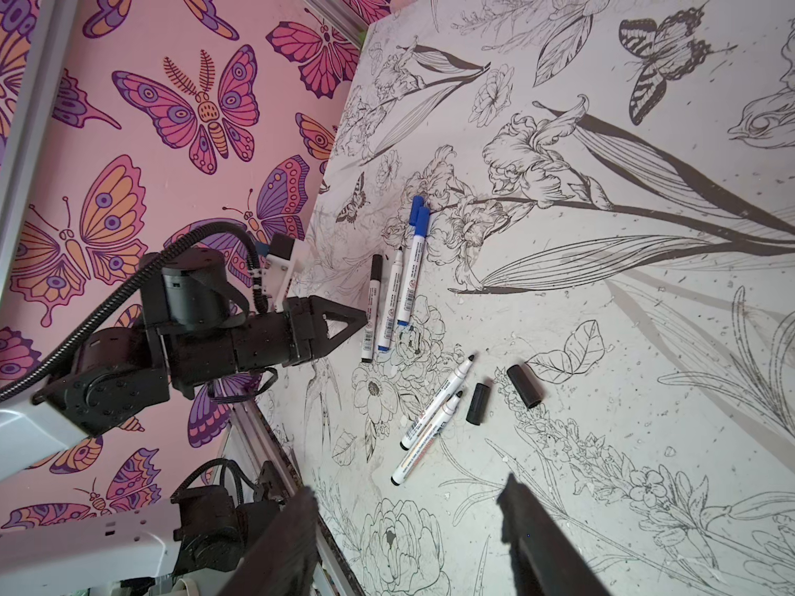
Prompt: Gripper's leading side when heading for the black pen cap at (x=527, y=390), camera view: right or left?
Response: right

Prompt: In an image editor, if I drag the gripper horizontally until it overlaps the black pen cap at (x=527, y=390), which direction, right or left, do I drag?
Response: right

